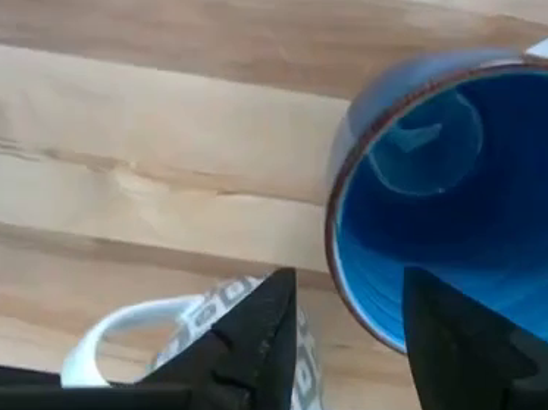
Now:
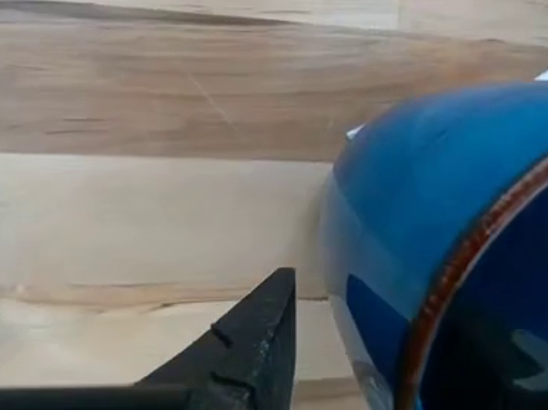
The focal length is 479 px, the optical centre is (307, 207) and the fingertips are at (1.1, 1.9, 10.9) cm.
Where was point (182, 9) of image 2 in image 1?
out of view
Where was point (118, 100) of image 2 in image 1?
[210, 37]
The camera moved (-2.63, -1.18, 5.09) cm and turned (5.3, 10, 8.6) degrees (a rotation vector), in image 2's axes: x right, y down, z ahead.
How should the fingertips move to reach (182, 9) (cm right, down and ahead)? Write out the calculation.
In image 1: out of view, so can't triangulate
Depth by eye ≈ 14.0 cm
Right of the camera = (x − centre x) × depth ÷ focal length = (182 − 307) × 14.0 ÷ 479 = -3.7 cm
Down from the camera = (y − centre y) × depth ÷ focal length = (9 − 207) × 14.0 ÷ 479 = -5.8 cm
From the fingertips = (right, down, depth) − fingertips = (-3.7, -5.8, 14.0) − (1.1, 1.9, 10.9) = (-4.8, -7.7, 3.1) cm
Would the fingertips close on that exact spot? no
